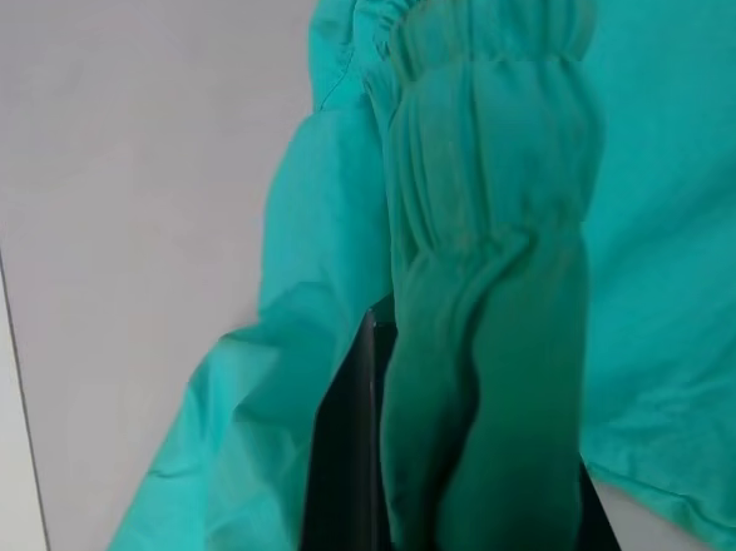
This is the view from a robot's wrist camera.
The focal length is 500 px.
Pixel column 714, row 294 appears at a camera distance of 14.4 centimetres.
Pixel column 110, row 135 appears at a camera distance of 23.3 centimetres.
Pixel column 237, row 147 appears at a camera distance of 21.2 centimetres.
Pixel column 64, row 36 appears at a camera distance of 25.8 centimetres.
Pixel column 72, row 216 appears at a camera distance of 22.6 centimetres.
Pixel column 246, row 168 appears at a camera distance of 20.8 centimetres.
